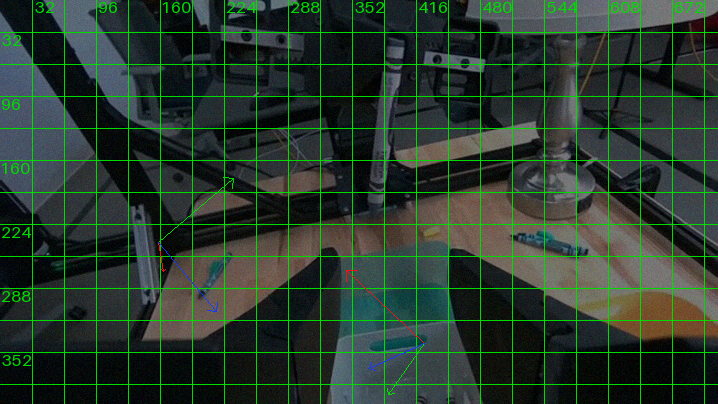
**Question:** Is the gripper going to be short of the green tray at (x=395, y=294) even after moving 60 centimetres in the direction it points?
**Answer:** no

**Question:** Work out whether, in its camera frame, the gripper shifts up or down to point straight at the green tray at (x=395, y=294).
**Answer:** down

